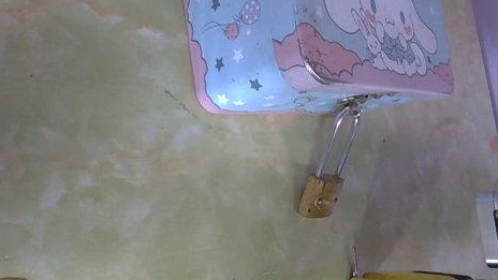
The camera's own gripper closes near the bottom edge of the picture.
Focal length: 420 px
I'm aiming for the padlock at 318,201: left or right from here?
Right.
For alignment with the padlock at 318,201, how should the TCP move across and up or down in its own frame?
Right 4.5 centimetres; down 8.6 centimetres.
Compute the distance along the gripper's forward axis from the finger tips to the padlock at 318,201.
Around 14.1 centimetres.
